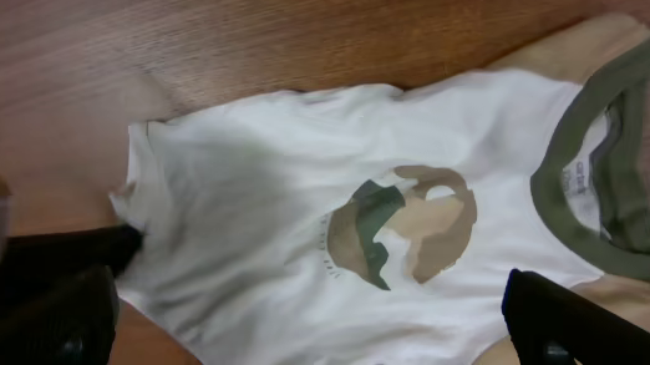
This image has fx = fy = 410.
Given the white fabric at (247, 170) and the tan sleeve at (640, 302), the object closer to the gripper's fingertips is the white fabric.
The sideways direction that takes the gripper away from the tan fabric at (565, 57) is left.
